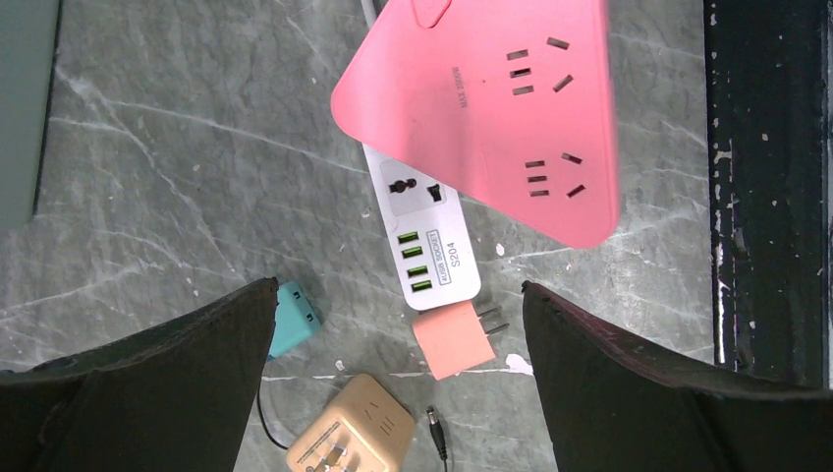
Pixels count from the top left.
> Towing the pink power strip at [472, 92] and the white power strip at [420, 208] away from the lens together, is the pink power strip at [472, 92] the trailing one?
yes
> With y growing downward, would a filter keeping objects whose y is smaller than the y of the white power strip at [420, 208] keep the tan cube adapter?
no
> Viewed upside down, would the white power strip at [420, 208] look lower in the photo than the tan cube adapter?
yes
